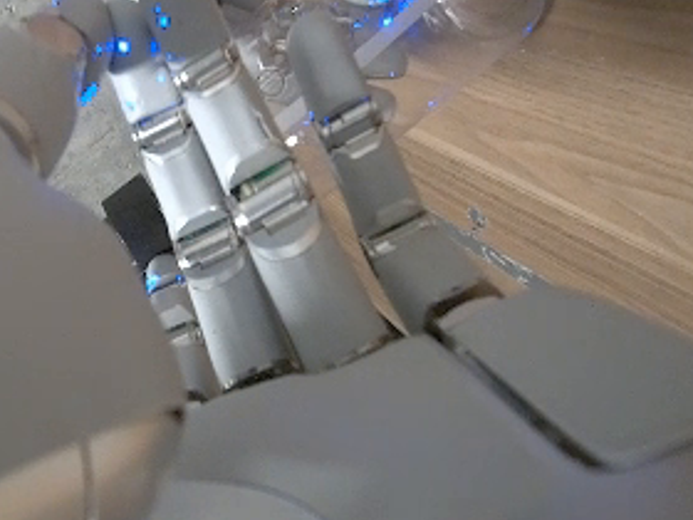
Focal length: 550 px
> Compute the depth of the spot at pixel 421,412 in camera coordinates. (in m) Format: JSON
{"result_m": 0.070}
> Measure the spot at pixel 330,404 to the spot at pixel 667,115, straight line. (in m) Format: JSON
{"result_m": 0.206}
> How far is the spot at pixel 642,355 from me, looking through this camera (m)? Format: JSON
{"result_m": 0.078}
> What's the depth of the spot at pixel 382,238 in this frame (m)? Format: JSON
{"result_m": 0.117}
